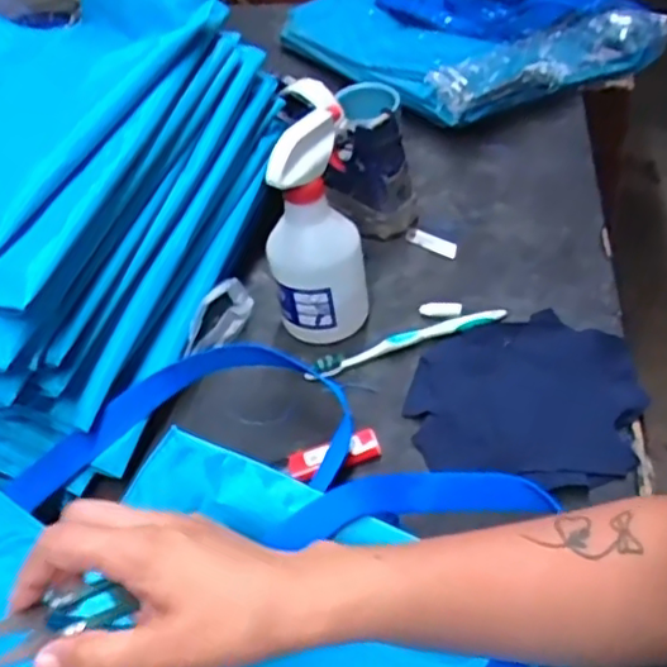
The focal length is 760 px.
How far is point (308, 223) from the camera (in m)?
0.586
